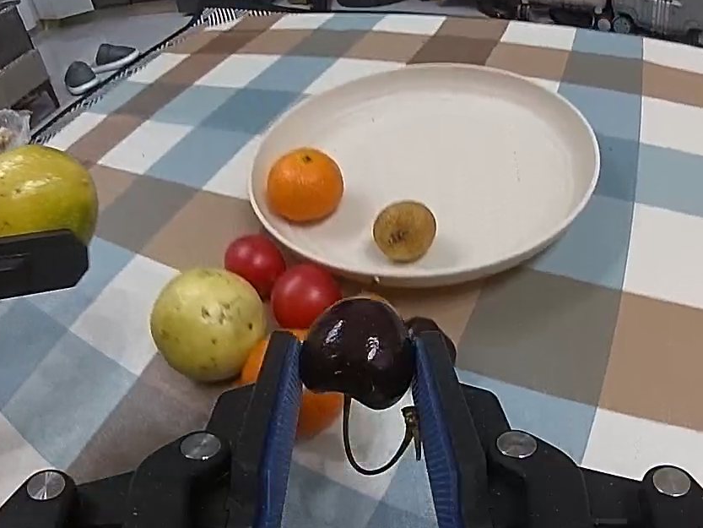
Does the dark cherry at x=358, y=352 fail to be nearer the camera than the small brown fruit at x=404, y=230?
No
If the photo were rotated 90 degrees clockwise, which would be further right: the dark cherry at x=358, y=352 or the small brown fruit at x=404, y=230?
The small brown fruit
